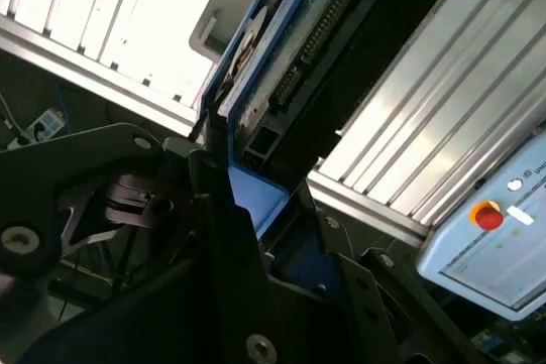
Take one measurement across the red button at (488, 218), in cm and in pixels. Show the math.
True size ≈ 3.0 cm
Opposite edges: (480, 209), (497, 227)
Apparent size = √((497 − 480)² + (227 − 209)²) = 25 px
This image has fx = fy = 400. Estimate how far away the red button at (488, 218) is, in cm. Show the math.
Depth = focal length × true size ÷ apparent size = 400 × 3.0 ÷ 25 = 48.0 cm
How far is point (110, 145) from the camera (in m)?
0.10
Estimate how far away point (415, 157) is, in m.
0.51
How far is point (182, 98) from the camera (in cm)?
47.6
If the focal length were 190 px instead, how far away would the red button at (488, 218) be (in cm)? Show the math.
Depth = focal length × true size ÷ apparent size = 190 × 3.0 ÷ 25 = 22.8 cm
